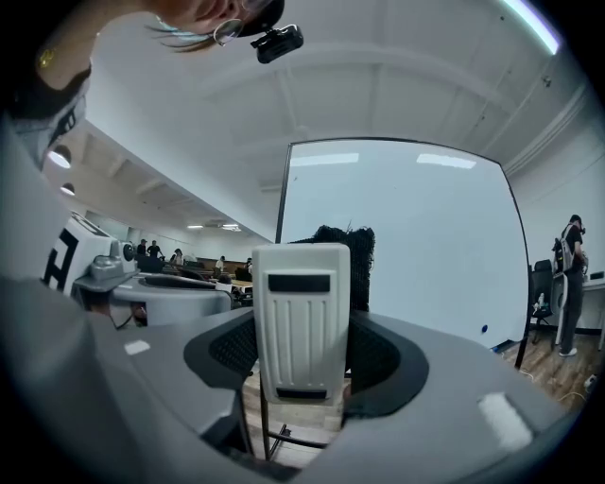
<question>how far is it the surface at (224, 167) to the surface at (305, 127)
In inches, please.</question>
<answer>75.6</answer>
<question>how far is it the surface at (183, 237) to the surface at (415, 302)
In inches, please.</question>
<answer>237.7</answer>
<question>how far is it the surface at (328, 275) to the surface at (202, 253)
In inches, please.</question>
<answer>217.9</answer>
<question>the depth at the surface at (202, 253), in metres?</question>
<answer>4.320</answer>
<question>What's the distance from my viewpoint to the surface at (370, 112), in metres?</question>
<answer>1.735</answer>
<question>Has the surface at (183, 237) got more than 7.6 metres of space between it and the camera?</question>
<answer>No</answer>
